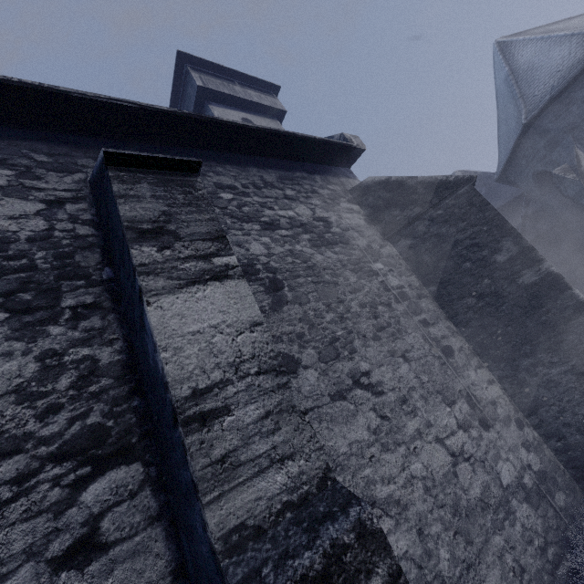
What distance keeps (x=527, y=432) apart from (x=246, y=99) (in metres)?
12.7

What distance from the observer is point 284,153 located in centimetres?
532

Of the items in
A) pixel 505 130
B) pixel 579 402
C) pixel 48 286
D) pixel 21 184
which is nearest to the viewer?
pixel 48 286

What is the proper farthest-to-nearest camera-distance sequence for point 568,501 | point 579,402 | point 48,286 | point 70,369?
point 579,402 → point 568,501 → point 48,286 → point 70,369

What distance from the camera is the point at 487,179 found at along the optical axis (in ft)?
54.7

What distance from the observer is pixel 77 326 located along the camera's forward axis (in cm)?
235

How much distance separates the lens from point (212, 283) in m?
1.81

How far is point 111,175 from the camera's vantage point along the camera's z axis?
6.49 ft

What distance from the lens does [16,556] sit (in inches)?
62.1

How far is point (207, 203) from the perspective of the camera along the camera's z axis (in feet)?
7.26

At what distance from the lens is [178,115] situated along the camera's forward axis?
3.93 metres

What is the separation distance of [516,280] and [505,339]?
0.90 meters

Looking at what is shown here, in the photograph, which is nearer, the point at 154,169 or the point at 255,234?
the point at 154,169

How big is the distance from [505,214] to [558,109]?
647cm

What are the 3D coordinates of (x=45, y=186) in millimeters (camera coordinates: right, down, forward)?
(-2521, -1076, 2982)

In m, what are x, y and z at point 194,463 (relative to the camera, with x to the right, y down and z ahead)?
(-0.41, 0.72, 1.23)

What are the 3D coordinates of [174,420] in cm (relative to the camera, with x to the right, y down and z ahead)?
(-56, 61, 139)

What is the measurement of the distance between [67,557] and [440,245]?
17.9 feet

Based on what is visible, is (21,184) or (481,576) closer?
(481,576)

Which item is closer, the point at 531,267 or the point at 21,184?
the point at 21,184

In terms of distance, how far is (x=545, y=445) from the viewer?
386cm

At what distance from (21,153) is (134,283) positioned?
2.72 meters

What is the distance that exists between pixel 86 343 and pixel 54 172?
210 cm
